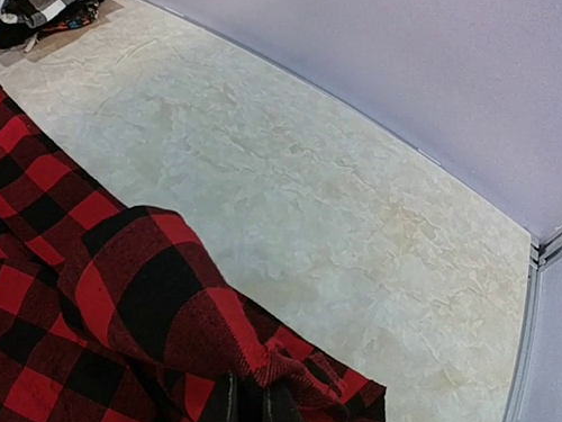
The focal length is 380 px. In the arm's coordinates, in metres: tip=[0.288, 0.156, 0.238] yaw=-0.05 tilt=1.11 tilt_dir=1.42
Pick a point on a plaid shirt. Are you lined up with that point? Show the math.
Plaid shirt: at (71, 307)
Where the gripper would land, going straight down: (249, 388)
Offset right in the image ~ -0.078 m
Offset up in the image ~ 0.051 m
Image right, in the arm's axes = (cos(yaw), sin(yaw)) = (cos(-0.05), sin(-0.05)) = (0.999, -0.050)
Image up, in the arm's axes = (-sin(yaw), cos(yaw)) = (0.050, 0.999)
Move = offset right * image right + offset up * image up = -0.078 * (0.999, -0.050) + 0.051 * (0.050, 0.999) = (-0.075, 0.055) m
Target = tip + move = (0.288, 0.156) + (-0.075, 0.055) = (0.213, 0.211) m
Length of the move = sqrt((-0.075)**2 + 0.055**2) = 0.093 m
Lined up (within 0.02 m)? 0.093 >= 0.02, so no
